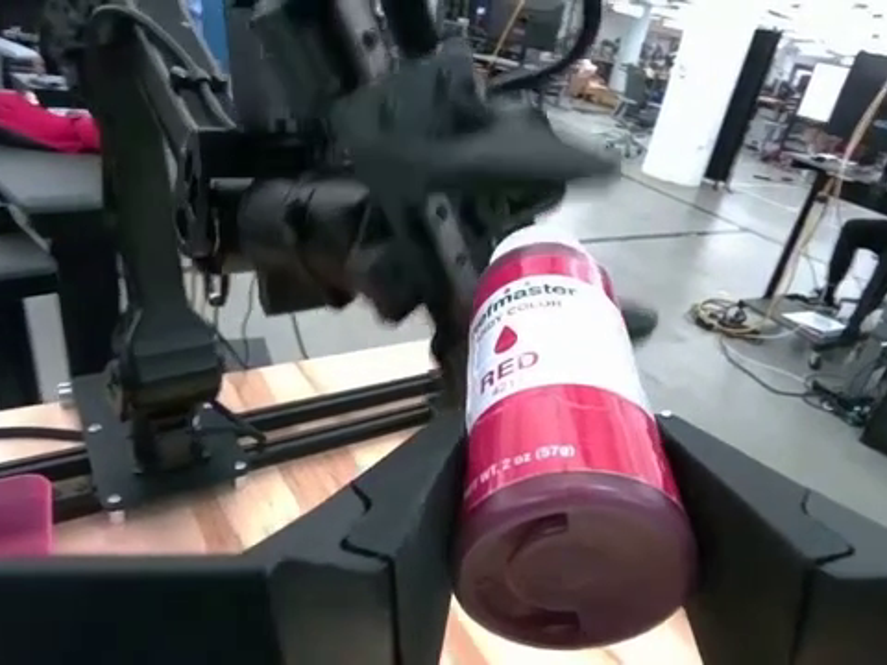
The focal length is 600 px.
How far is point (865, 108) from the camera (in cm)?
291.0
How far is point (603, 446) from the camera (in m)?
0.081
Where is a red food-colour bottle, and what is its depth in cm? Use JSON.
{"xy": [573, 534], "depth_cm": 7.7}
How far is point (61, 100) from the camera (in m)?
1.005
